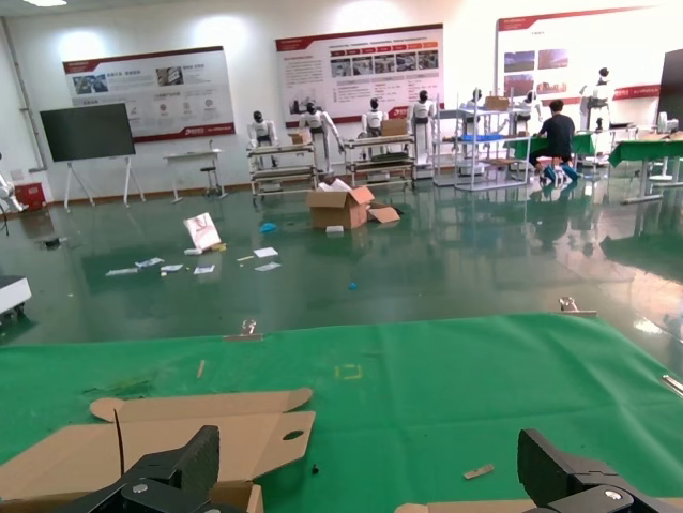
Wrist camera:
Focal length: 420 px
the spot at (x=127, y=246) distance from viewpoint (feet) ... 14.9
deeper object, the spot at (x=65, y=50) vs the spot at (x=589, y=348) ... spot at (x=65, y=50)
Euclidean distance the spot at (x=534, y=135) to the spot at (x=127, y=246) (feet) ... 17.7
the spot at (x=317, y=465) compared to the spot at (x=176, y=27), nearer ... spot at (x=317, y=465)
the spot at (x=510, y=269) distance to camera (feet) ... 10.7
the spot at (x=534, y=135) depth from viewpoint (feet) ... 19.0
